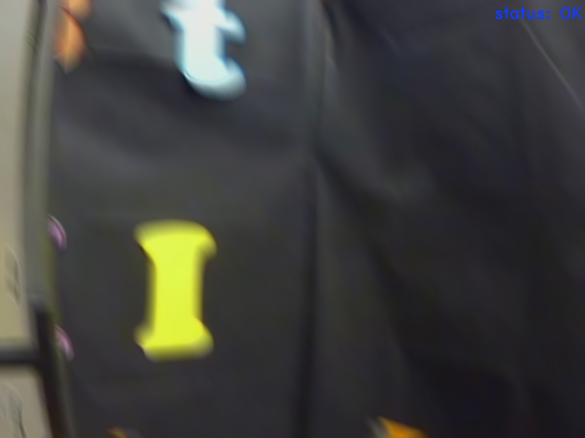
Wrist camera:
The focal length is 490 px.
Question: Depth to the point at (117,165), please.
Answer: Approximately 3.4 feet.

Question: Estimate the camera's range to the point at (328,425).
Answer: It's about 4.0 feet away.

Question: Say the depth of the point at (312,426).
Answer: Estimated at 4.2 feet.

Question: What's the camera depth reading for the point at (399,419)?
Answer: 3.5 feet from the camera.

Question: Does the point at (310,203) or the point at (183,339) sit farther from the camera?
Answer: The point at (310,203) is further.

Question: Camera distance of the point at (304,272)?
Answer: Maybe 4.3 feet.

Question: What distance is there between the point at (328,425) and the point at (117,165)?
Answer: Close to 3.1 feet.

